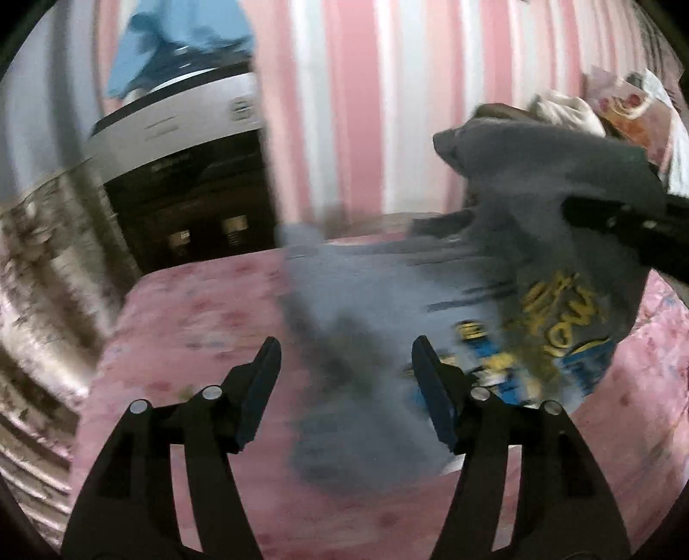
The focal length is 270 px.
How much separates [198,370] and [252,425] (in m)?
0.205

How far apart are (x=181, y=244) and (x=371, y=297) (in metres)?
0.491

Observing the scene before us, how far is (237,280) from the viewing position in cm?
34.2

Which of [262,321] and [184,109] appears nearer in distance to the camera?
[262,321]

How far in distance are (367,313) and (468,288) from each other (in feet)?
0.326

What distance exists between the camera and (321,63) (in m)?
0.551

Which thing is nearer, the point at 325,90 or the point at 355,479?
the point at 355,479

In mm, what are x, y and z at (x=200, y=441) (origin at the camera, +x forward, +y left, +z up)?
(52, 37, -43)

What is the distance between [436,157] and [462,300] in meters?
0.739

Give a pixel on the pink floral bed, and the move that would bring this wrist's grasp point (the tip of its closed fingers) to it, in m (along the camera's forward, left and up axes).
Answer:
[194, 310], offset (0.169, 0.191, -0.009)

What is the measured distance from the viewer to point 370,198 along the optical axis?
2.791 ft

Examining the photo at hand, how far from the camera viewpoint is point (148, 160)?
343 millimetres

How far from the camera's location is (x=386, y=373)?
0.174m

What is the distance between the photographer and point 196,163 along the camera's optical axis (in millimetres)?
380

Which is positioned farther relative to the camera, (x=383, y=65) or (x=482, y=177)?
(x=383, y=65)

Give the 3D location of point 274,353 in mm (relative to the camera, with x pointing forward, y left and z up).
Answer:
(106, 29, -32)

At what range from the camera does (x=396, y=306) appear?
0.218m

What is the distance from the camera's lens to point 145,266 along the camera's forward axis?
0.479 meters

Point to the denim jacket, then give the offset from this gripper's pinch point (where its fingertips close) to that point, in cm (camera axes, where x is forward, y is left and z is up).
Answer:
(431, 310), offset (8.4, -7.3, 0.6)
